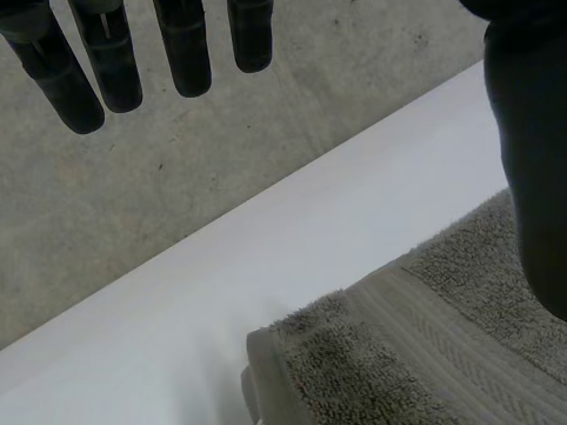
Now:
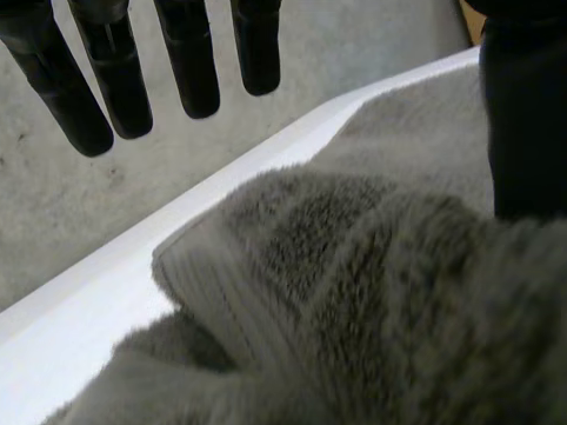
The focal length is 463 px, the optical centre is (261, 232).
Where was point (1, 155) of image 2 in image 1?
[337, 17]
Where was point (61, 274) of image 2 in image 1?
[371, 127]
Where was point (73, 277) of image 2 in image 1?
[394, 127]
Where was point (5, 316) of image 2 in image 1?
[336, 154]
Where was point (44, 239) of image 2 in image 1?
[359, 95]
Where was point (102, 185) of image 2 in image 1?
[409, 50]
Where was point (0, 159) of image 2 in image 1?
[336, 21]
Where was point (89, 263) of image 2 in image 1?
[402, 118]
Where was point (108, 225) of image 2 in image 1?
[409, 88]
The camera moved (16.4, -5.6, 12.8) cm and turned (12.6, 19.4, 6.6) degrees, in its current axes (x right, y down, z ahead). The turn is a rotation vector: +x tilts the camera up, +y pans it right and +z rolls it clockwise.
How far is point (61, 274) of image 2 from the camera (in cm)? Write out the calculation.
In image 1: (371, 127)
Lens distortion: small
With the camera's turn undone = (371, 127) rotated by (-12.6, -19.4, -6.6) degrees = (205, 230)
Disparity in x = 205 − 61 = 144 px
Pixels from centre = 205 − 261 = -56 px
Depth = (focal length × move right − pixels from centre × move ahead) / disparity = (463 × 16.4 − (-56) × 12.8) / 144 = (7593.2 − (-716.8)) / 144 = 8310 / 144 = 57.7 cm
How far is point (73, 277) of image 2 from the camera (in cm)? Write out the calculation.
In image 1: (394, 127)
Lens distortion: small
With the camera's turn undone = (394, 127) rotated by (-12.6, -19.4, -6.6) degrees = (226, 228)
Disparity in x = 226 − 73 = 153 px
Pixels from centre = 226 − 261 = -35 px
Depth = (focal length × move right − pixels from centre × move ahead) / disparity = (463 × 16.4 − (-35) × 12.8) / 153 = (7593.2 − (-448)) / 153 = 8041.2 / 153 = 52.6 cm
